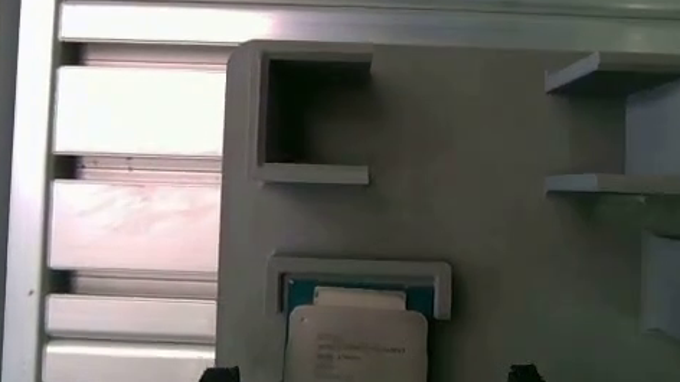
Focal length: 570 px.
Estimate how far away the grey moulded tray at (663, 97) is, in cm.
15.3
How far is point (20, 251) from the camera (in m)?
0.197
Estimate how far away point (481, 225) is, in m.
0.190
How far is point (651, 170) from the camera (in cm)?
17.6
